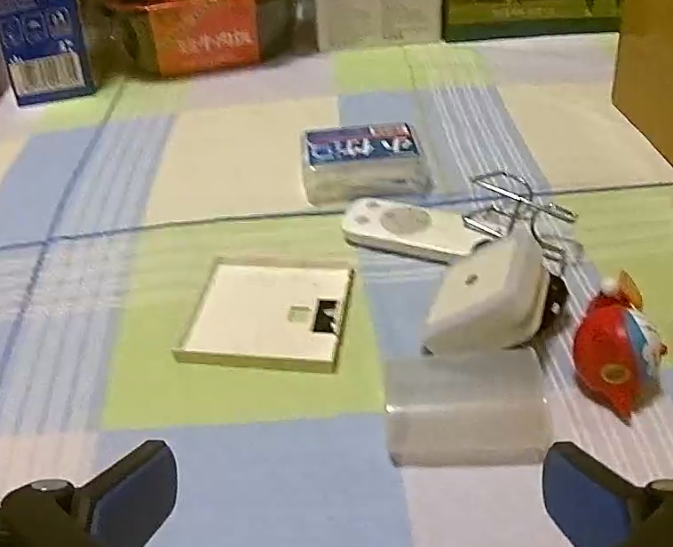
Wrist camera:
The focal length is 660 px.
(1) Please identify which of pixel (x=566, y=192) and pixel (x=178, y=79) is nearest the camera.
Options: pixel (x=178, y=79) | pixel (x=566, y=192)
Solution: pixel (x=566, y=192)
(2) Is pixel (x=172, y=348) nearer the camera than pixel (x=488, y=435) is?
Options: No | Yes
Solution: No
(3) What's the distance to pixel (x=281, y=18) from the camera position?
Options: 0.615 meters | 0.866 meters
Solution: 0.615 meters
(4) Compute the norm of the vector from pixel (x=566, y=192) to pixel (x=25, y=281).
Options: 0.206 meters | 0.378 meters | 0.112 meters | 0.061 meters
Solution: 0.378 meters
(5) hey which is further back, pixel (x=25, y=281) or pixel (x=40, y=58)
Options: pixel (x=25, y=281) | pixel (x=40, y=58)
Solution: pixel (x=40, y=58)
